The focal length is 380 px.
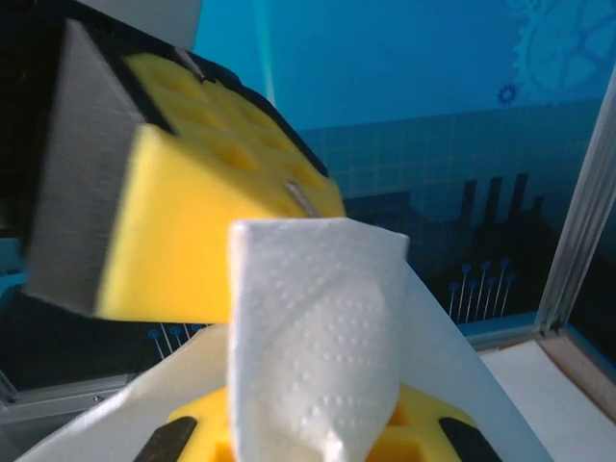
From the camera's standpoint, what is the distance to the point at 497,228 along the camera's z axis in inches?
25.10

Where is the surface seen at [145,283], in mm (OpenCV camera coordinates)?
(-27, 8, 61)

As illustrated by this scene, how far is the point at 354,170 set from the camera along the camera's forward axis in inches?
21.54

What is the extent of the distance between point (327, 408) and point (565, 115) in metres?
0.65

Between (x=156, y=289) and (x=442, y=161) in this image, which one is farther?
(x=442, y=161)

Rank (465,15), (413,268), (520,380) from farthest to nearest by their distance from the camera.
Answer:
(413,268)
(520,380)
(465,15)

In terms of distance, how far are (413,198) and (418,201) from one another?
0.034ft

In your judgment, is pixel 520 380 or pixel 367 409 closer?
pixel 367 409

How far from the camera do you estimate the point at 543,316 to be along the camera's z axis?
0.74 metres

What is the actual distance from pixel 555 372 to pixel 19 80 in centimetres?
67.9

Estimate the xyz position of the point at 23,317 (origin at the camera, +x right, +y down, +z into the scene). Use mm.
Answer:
(-449, 129, 586)

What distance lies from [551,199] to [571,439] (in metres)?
0.36

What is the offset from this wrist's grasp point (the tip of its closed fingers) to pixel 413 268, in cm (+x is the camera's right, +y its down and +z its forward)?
(17.9, 2.3, 55.9)

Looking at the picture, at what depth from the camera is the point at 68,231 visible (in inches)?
2.66

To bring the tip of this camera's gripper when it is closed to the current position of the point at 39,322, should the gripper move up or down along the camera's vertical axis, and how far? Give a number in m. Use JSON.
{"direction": "down", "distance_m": 0.106}

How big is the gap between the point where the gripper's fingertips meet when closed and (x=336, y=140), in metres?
0.46

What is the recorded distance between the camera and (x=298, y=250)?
60 millimetres

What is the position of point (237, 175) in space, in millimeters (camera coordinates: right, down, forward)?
(-12, -10, 64)

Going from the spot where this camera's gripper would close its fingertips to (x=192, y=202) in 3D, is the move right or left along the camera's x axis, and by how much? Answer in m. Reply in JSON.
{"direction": "left", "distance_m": 0.019}

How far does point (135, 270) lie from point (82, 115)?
31 mm

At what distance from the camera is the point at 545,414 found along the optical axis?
0.50 metres

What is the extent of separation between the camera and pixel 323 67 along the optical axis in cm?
47.1

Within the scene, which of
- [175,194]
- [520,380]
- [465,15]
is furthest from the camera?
[520,380]

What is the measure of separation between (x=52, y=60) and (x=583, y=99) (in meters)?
0.67

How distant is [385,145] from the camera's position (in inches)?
21.10

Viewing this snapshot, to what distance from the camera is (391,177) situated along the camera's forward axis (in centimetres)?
56.1

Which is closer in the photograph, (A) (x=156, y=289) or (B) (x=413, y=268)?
(A) (x=156, y=289)
